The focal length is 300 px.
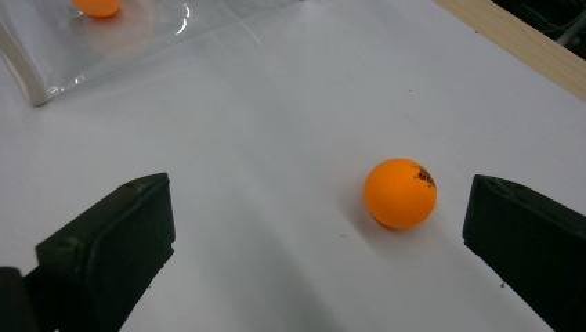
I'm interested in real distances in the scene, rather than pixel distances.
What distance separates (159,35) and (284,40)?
10.2cm

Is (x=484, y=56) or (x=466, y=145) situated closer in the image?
(x=466, y=145)

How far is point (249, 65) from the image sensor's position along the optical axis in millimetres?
235

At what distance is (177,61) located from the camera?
23.2 centimetres

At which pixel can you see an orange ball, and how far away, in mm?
(402,191), 155 mm

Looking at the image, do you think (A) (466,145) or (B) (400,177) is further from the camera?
(A) (466,145)

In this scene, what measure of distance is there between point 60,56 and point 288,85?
0.569 feet

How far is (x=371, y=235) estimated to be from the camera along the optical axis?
0.178 metres

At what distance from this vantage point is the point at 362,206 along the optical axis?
18.6 cm

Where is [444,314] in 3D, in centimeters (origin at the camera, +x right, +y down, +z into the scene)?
(8.2, 7.9, 16.0)

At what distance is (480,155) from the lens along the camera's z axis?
21.1 cm

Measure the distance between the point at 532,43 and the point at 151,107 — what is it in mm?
366

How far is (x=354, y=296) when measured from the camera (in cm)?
16.1

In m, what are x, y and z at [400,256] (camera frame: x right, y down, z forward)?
(0.063, 0.052, 0.173)

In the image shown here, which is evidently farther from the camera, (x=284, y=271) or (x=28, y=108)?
(x=28, y=108)

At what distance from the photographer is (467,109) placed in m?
0.230

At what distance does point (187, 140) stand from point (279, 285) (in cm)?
11.0

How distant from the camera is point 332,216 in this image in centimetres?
18.1
